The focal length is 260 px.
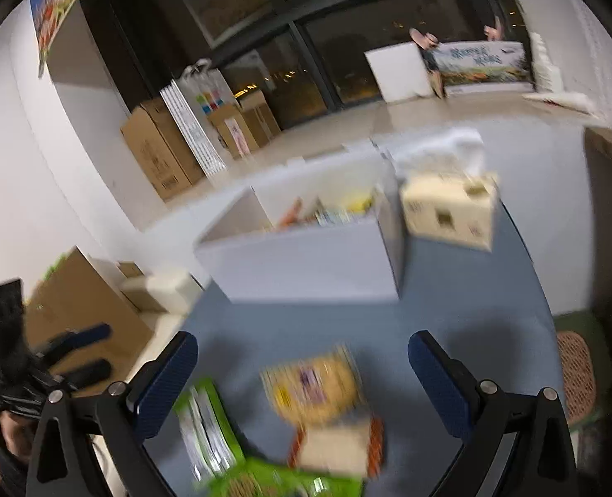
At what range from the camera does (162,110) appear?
2.416ft

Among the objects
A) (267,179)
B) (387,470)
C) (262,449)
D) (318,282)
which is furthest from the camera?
(267,179)

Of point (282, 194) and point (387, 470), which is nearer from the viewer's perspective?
point (387, 470)

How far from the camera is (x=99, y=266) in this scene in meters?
1.117

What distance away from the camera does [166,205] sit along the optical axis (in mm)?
863

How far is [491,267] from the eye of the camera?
0.257 metres

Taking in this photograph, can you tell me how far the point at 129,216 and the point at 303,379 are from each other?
0.960 meters

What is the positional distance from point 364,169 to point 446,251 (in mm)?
191

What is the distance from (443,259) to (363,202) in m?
0.184

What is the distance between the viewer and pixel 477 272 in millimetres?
264

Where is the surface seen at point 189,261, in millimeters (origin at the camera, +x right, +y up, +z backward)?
(-424, -46, -864)

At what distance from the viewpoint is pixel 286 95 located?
0.920 m

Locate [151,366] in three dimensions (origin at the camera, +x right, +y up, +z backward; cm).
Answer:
(-5.8, -4.4, -7.6)

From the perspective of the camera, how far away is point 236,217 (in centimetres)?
46.9

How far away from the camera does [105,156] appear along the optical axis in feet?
2.391

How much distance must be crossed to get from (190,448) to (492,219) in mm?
446

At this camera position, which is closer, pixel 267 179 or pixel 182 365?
pixel 182 365

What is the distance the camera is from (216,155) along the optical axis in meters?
0.851

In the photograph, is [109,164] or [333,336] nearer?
[333,336]

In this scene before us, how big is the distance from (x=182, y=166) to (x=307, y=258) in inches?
30.40

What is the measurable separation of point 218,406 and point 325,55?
1076 millimetres

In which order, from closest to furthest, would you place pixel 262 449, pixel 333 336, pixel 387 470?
pixel 387 470
pixel 262 449
pixel 333 336

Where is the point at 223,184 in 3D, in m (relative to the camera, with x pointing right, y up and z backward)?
(-0.213, 0.167, -0.622)
